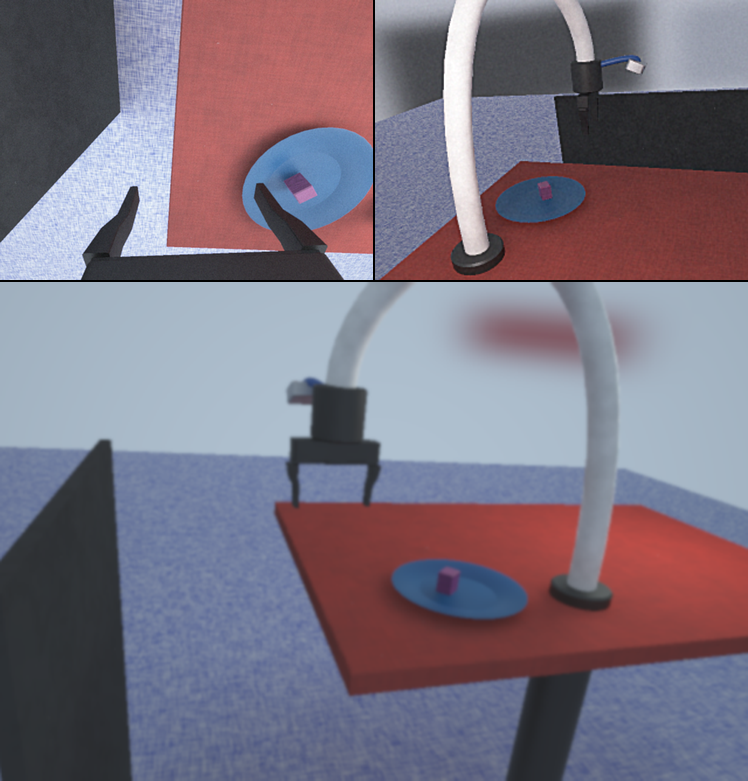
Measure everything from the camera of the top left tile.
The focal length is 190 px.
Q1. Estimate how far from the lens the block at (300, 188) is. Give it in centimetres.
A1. approximately 26.9 cm

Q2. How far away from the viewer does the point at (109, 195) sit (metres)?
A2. approximately 1.309 m

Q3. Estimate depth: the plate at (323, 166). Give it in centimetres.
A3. approximately 28.6 cm

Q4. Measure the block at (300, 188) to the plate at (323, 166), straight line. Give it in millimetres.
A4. approximately 56 mm

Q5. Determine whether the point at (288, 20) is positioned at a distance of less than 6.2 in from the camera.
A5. no

